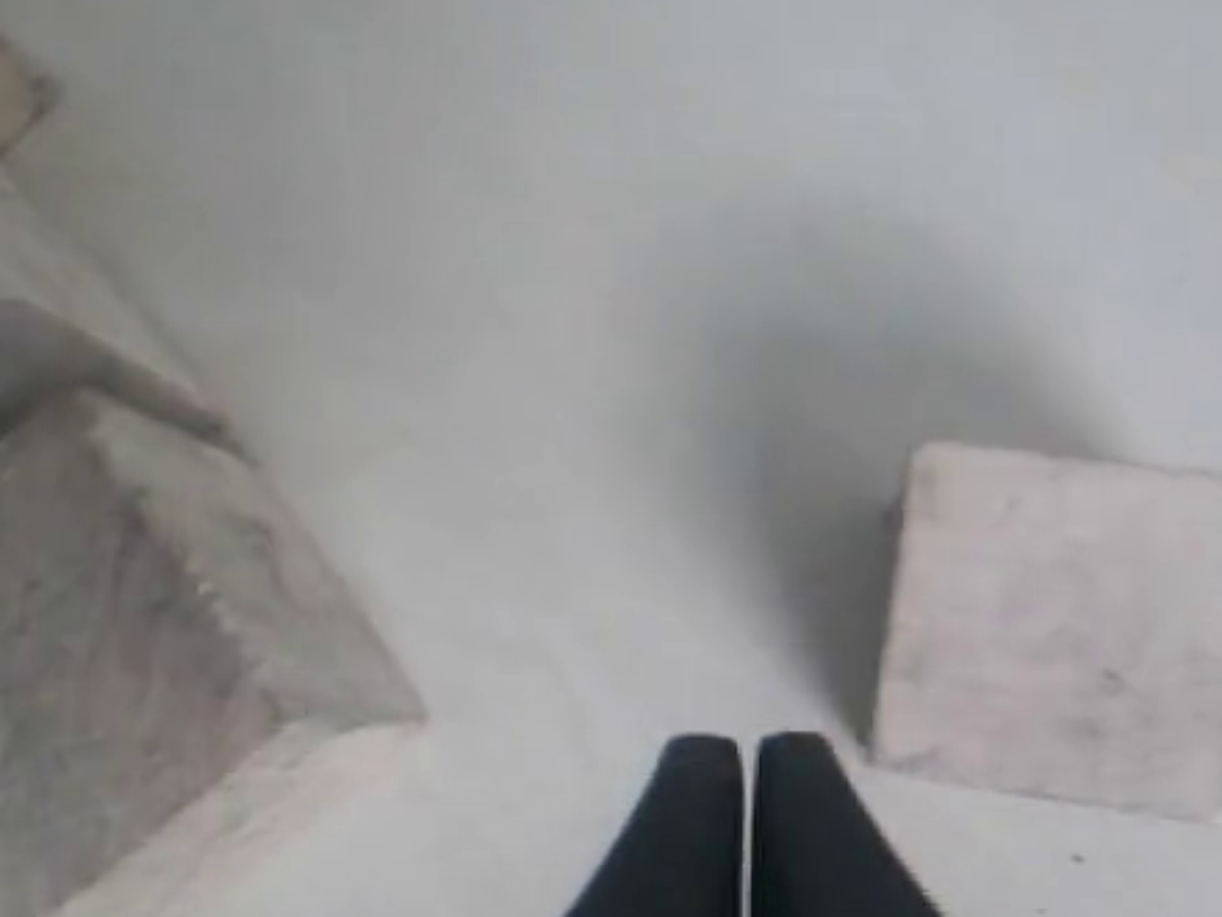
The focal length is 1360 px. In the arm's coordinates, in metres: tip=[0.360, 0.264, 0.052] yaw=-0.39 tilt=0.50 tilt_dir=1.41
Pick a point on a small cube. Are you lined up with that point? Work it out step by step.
Small cube: at (1068, 633)
Going straight down, the gripper lands at: (788, 751)
Gap right in the picture ≈ 0.033 m
Gap up in the picture ≈ 0.017 m
Picture right, in the arm's axes = (cos(yaw), sin(yaw)) = (cos(-0.39), sin(-0.39)) = (0.925, -0.380)
Picture up, in the arm's axes = (-sin(yaw), cos(yaw)) = (0.380, 0.925)
Move = gap right × picture right + gap up × picture up = 0.033 × (0.925, -0.380) + 0.017 × (0.380, 0.925) = (0.037, 0.003) m
New position = tip + move = (0.360, 0.264) + (0.037, 0.003) = (0.397, 0.267) m
Distance to move = √(0.037² + 0.003²) = 0.037 m
Lined up (within 0.02 m)? 0.037 ≥ 0.02, so no
